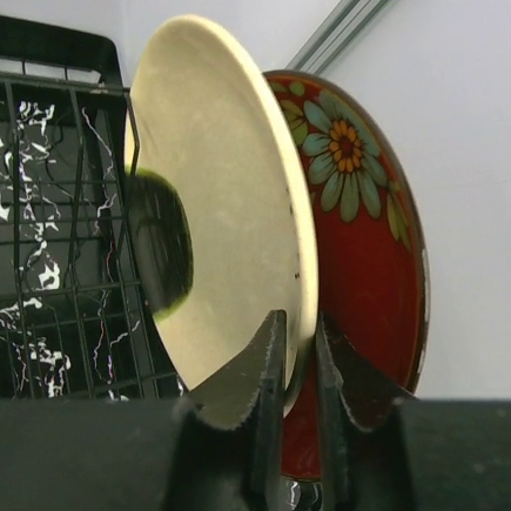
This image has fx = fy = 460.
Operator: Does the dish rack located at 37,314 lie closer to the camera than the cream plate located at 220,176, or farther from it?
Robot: farther
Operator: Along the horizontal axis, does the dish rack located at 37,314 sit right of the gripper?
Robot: no
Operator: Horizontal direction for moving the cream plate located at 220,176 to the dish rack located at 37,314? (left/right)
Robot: left
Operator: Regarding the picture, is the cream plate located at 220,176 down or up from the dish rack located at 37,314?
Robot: up
